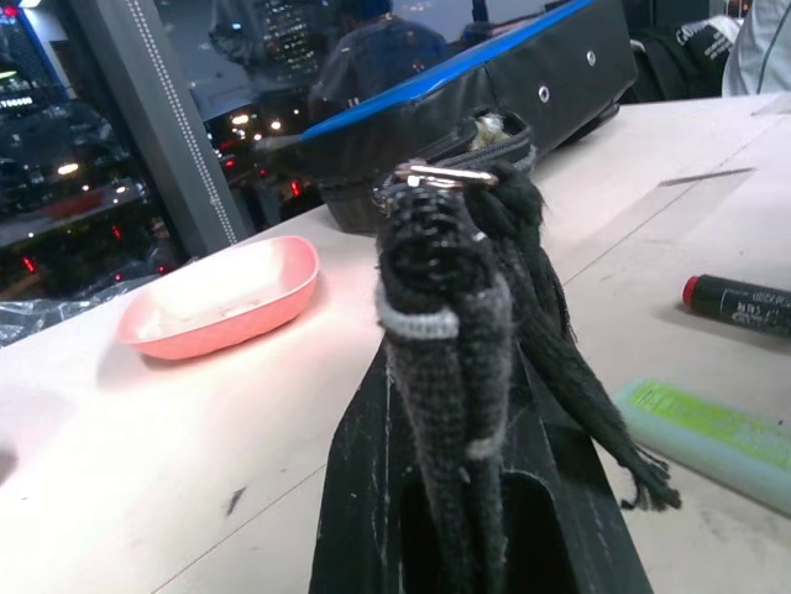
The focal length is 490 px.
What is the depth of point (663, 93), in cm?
83.4
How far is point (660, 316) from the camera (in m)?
0.248
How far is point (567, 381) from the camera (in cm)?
7.1
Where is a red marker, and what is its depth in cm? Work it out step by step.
Location: (739, 303)
Opposite edges: (734, 325), (743, 282)
Size in pixels = √((743 - 734)² + (325 - 282)²) = 44 px
Physical size ≈ 2.0 cm
Distance from the camera = focal length · physical size / size in pixels = 490 · 2.0 / 44 = 22.3 cm
